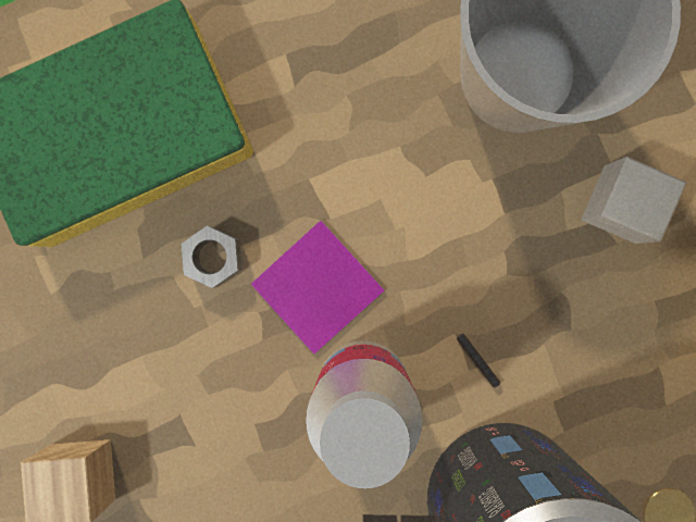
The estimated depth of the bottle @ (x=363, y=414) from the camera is 21.5 cm.
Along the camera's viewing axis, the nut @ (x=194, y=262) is 30.8 cm out.
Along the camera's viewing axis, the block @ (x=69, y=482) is 29.0 cm out.
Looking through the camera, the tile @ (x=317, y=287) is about 31.6 cm away.
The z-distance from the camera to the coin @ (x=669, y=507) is 31.2 cm.
